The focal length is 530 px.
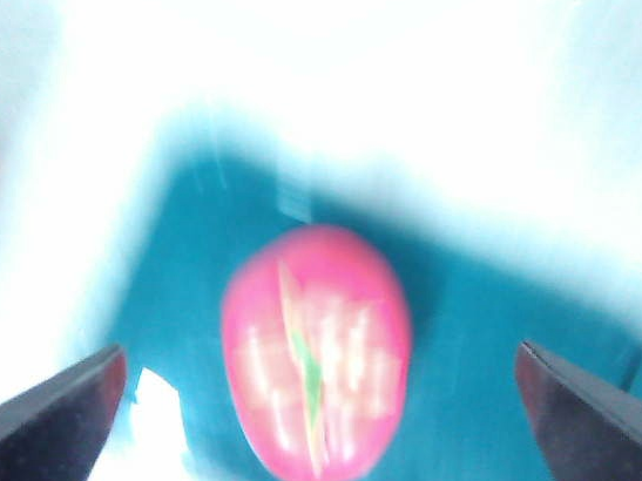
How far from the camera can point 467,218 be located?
25.4 centimetres

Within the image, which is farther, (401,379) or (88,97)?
(88,97)

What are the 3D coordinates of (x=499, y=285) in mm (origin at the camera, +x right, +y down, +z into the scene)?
(85, 21, 252)

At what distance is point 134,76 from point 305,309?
14.8 cm

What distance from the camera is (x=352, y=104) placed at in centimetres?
25.6

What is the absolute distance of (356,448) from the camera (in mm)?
195

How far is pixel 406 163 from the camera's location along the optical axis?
255 mm

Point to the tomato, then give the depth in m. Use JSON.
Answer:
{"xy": [318, 353], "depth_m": 0.196}

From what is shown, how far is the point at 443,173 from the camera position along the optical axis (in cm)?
25.5

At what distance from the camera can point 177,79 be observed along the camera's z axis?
0.258 meters

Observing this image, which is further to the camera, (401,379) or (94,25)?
(94,25)

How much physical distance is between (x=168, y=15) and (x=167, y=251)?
4.51 inches

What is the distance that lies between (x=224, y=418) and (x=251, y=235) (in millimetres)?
89

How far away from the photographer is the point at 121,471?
26.2cm

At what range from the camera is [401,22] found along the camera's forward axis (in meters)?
0.253

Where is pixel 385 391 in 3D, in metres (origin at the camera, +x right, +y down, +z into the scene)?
(0.024, 0.056, 0.196)

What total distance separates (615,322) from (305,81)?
186mm

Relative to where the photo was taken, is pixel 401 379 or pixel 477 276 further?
pixel 477 276
